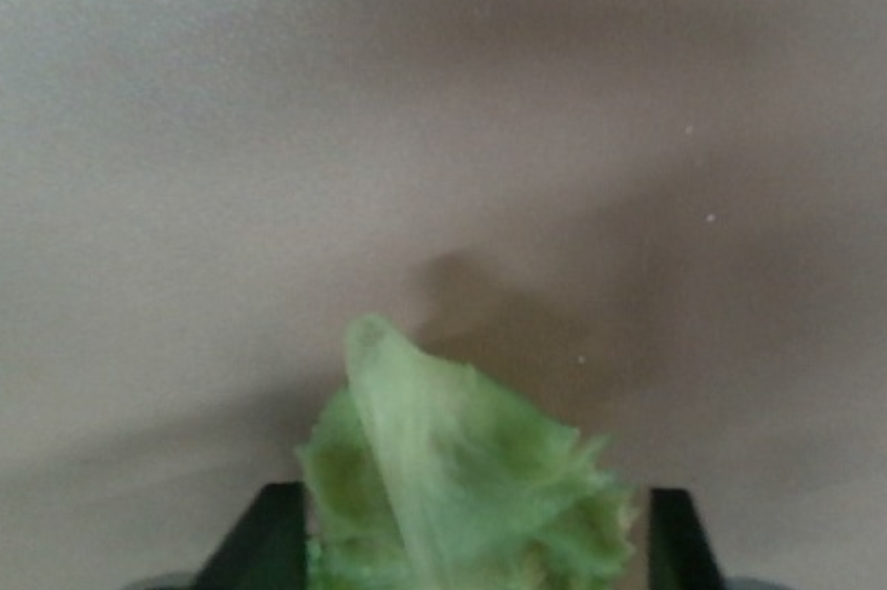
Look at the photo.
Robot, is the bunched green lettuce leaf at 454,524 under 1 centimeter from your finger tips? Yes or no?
No

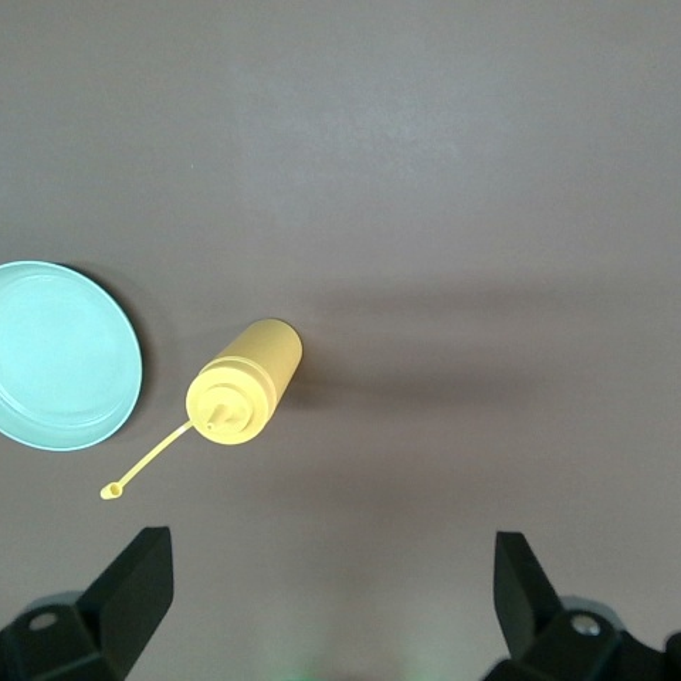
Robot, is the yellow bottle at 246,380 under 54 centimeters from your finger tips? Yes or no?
Yes

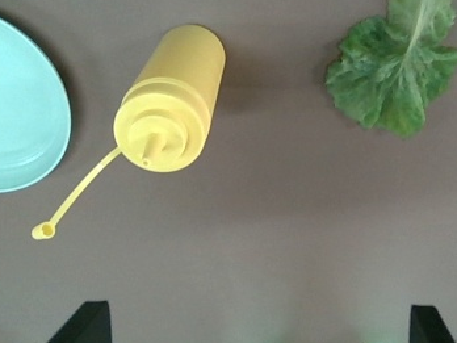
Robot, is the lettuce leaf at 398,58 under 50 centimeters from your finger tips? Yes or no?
Yes

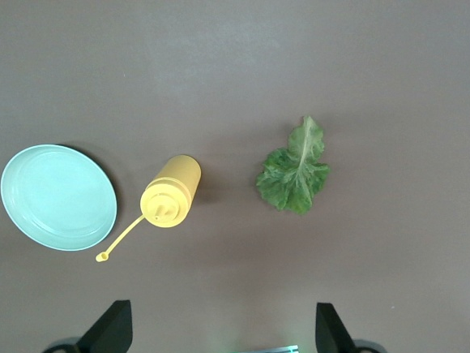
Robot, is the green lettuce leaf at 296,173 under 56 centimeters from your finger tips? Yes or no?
Yes

